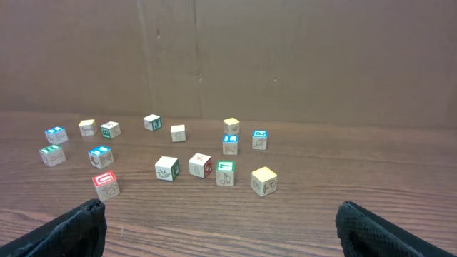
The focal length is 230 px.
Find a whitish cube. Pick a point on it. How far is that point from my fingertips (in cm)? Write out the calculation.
Where the fingertips would meet: at (225, 212), depth ≈ 9.5 cm
Whitish cube: at (53, 154), depth ≈ 45.1 cm
Ahead = object depth − fingertip depth = 45.1 − 9.5 = 35.6 cm
Right of the fingertips ≈ -34.0 cm
Down from the fingertips ≈ 1.8 cm
Straight-line distance = √(ahead² + right² + down²) = √(35.6² + (-34.0)² + 1.8²) = 49.3 cm
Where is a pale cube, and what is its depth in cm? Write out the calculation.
Position in the image: (105, 180)
Edge pixels: (102, 173), (111, 197)
Size in pixels = √((111 − 102)² + (197 − 173)²) = 26 px
Physical size ≈ 4.1 cm
Distance from the camera = focal length × physical size ÷ size in pixels = 230 × 4.1 ÷ 26 = 36.3 cm
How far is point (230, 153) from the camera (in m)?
0.481
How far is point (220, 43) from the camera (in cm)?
56.1
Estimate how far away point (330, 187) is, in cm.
38.1
